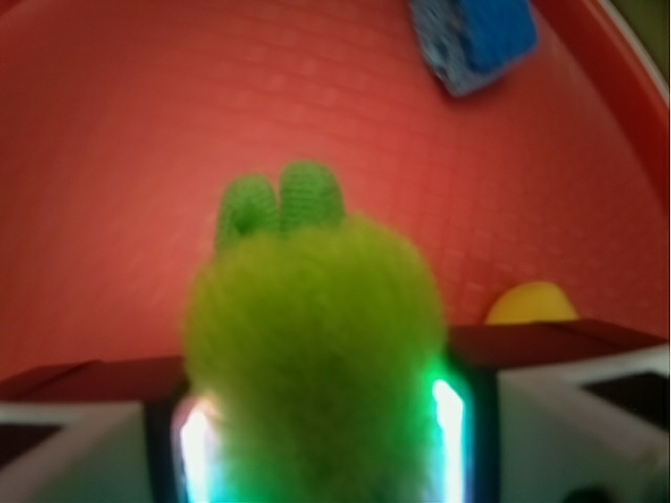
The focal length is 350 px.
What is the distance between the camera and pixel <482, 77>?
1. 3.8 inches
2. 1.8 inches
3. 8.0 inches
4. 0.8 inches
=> 1
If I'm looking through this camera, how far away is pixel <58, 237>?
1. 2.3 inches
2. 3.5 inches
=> 2
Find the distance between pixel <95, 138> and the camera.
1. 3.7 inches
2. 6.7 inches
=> 1
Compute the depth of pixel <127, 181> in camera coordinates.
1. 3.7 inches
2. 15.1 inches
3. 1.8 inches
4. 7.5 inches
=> 1
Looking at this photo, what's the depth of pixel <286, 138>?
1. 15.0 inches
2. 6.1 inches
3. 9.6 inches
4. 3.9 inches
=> 4
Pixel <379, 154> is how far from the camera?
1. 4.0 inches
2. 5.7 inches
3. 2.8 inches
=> 1
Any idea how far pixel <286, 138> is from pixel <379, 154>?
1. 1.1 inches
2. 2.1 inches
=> 1
